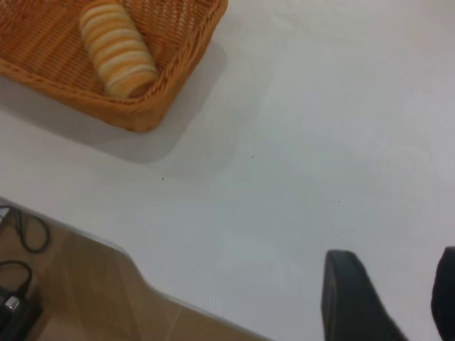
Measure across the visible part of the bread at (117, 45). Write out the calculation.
Actual span ≈ 6.4 cm
Opposite edges: (89, 59), (141, 35)
Span in the image = √((141 - 89)² + (59 - 35)²) = 57 px
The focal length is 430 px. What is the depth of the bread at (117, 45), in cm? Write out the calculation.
Depth = focal length · actual span / span in the image = 430 · 6.4 / 57 = 48.3 cm
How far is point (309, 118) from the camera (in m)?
0.516
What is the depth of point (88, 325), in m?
1.372
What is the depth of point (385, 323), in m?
0.089
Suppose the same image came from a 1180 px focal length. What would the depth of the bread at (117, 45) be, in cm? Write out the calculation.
Depth = focal length · actual span / span in the image = 1180 · 6.4 / 57 = 132.5 cm
